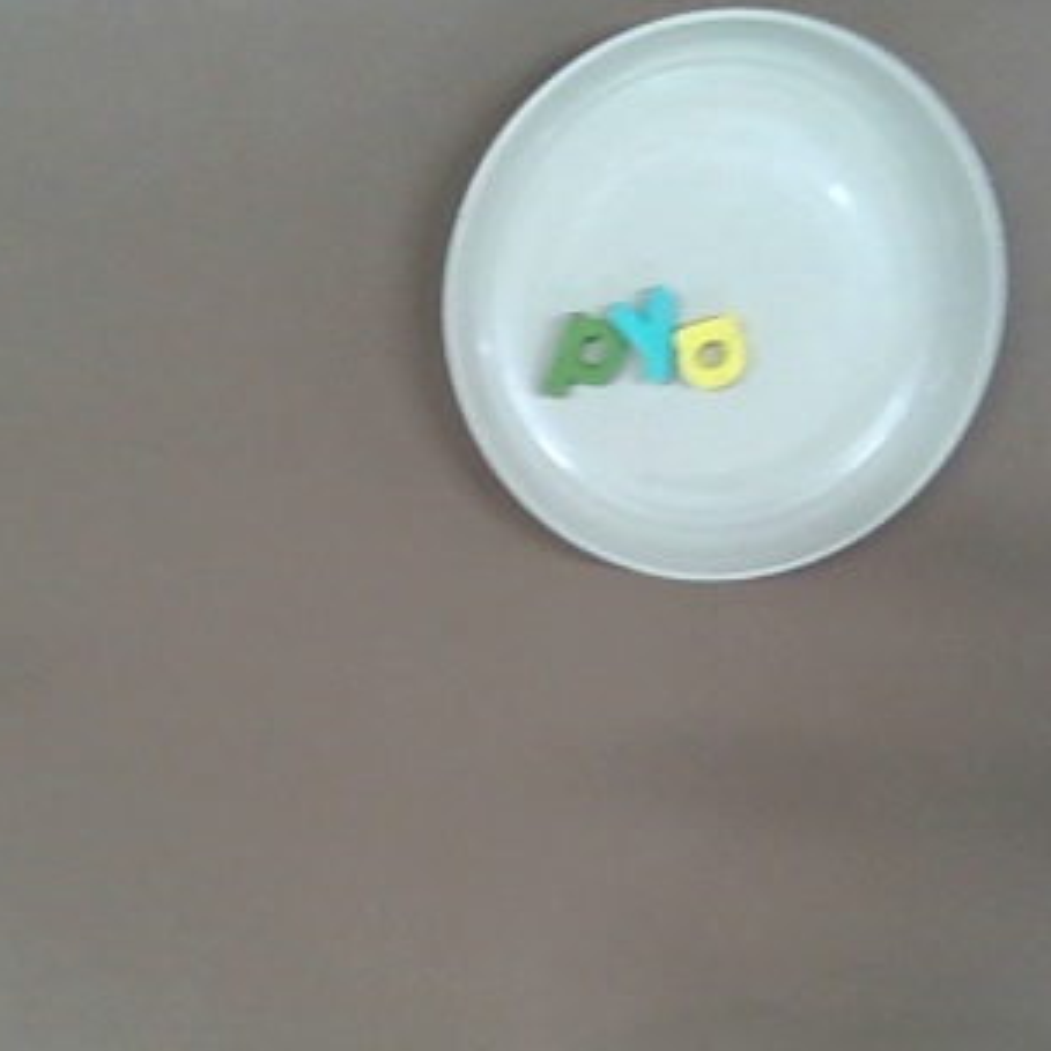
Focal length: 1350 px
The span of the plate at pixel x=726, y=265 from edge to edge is 198mm.
